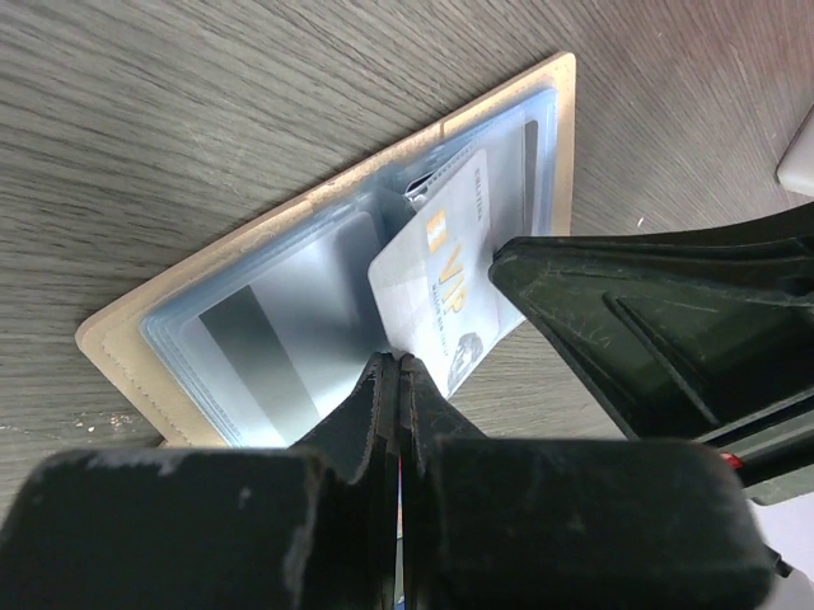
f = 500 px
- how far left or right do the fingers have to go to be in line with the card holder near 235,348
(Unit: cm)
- Roughly 4.0 cm left.
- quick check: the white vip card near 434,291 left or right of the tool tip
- Right, no doubt.
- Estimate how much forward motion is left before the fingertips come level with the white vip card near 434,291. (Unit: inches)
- 0.6 in along the approach axis.
